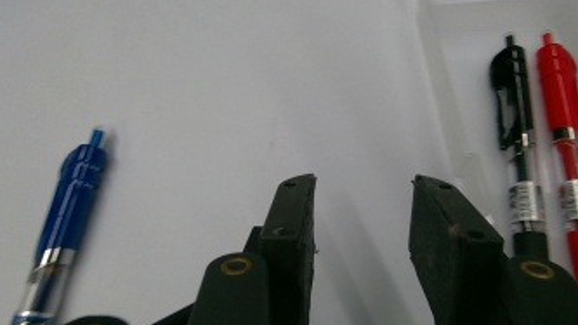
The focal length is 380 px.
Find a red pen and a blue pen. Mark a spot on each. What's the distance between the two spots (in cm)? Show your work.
Red pen: at (558, 66), depth ~ 16.4 cm
Blue pen: at (82, 169), depth ~ 15.3 cm
Offset across the image ~ 20.6 cm
Depth offset = 16.4 - 15.3 = 1.1 cm
Straight-line distance = sqrt(offset across the image**2 + depth offset**2) = sqrt(20.6**2 + 1.1**2) = 20.6 cm
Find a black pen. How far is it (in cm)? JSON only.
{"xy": [509, 72], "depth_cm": 16.5}
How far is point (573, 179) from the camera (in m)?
0.144
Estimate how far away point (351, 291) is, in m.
0.141
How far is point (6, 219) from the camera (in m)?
0.156
